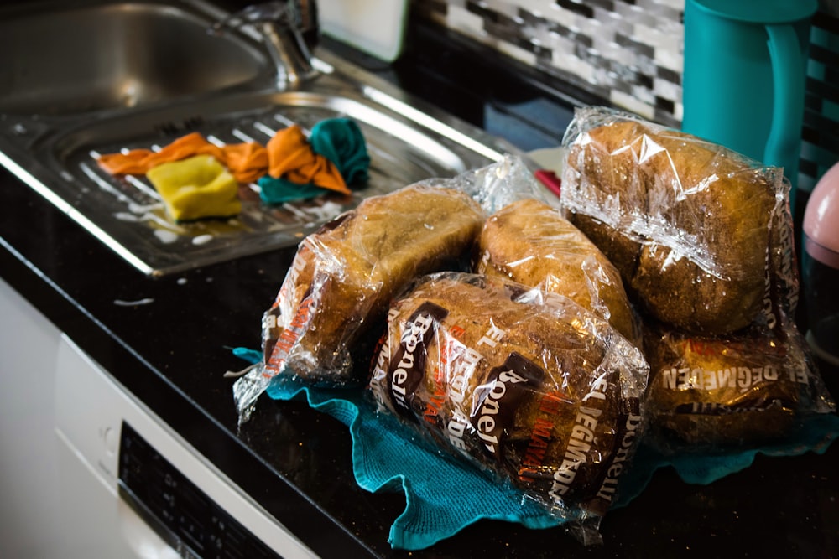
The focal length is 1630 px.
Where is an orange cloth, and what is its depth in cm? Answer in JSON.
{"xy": [242, 159], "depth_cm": 178.1}
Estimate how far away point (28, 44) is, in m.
2.23
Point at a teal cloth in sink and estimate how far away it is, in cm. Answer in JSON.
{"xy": [342, 147], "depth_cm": 178.5}
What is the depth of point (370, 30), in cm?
207.4
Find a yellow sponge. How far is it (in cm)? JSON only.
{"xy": [196, 188], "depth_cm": 167.6}
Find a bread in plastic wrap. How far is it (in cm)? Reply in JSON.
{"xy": [516, 385], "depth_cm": 116.6}
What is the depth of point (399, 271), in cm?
127.3
